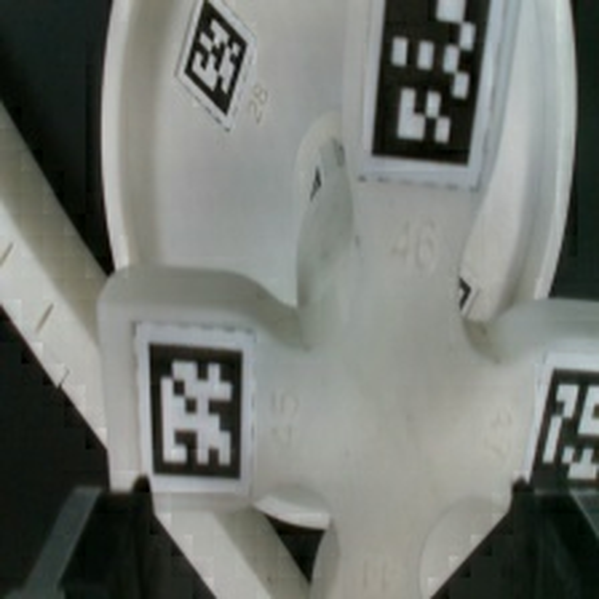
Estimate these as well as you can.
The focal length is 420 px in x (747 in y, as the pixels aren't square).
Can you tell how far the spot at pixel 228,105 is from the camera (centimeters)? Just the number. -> 18.7
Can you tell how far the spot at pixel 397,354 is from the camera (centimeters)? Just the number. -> 9.2
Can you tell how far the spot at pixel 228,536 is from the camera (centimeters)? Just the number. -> 20.7
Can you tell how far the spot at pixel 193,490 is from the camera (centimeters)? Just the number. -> 9.7
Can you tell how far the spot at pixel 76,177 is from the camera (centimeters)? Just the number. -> 19.5
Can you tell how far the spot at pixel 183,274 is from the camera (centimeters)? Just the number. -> 9.3
